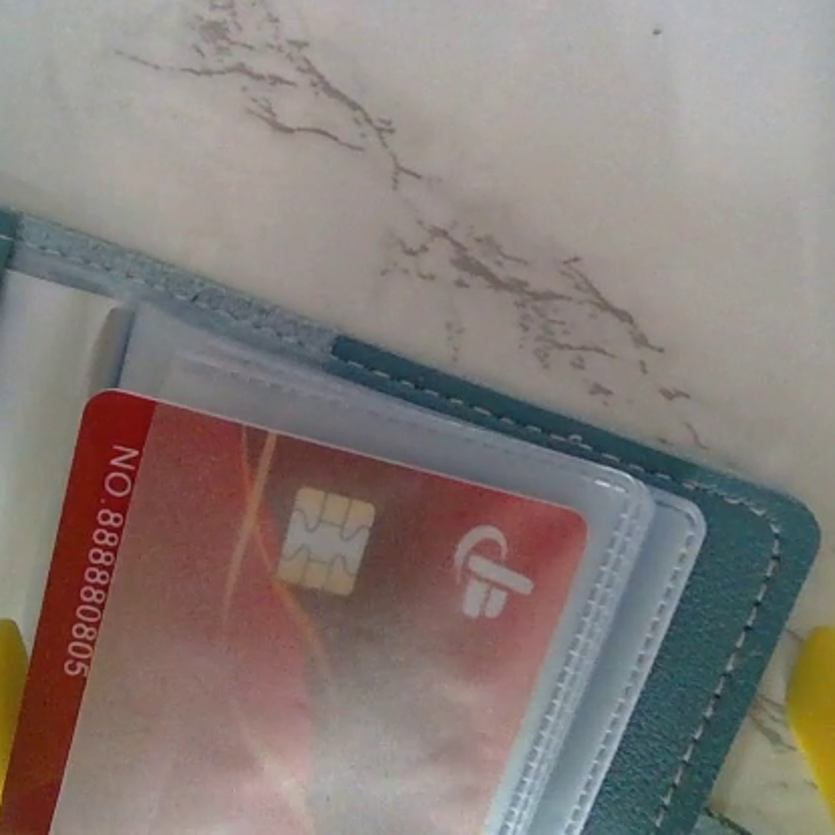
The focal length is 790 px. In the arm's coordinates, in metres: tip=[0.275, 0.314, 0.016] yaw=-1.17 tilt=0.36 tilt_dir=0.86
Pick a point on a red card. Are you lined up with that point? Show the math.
Red card: pixel (312, 614)
Going straight down, the gripper lands at: (417, 664)
Error right in the image ≈ -0.010 m
Error up in the image ≈ 0.010 m
Image right, in the arm's axes = (cos(yaw), sin(yaw)) = (cos(-1.17), sin(-1.17)) = (0.390, -0.921)
Image up, in the arm's axes = (-sin(yaw), cos(yaw)) = (0.921, 0.390)
Move = error right · image right + error up · image up = -0.010 · (0.390, -0.921) + 0.010 · (0.921, 0.390) = (0.005, 0.013) m
Goal = tip + move = (0.275, 0.314) + (0.005, 0.013) = (0.280, 0.327) m
Length of the move = √(0.005² + 0.013²) = 0.014 m
Lined up (within 0.02 m)? 0.014 < 0.02, so yes
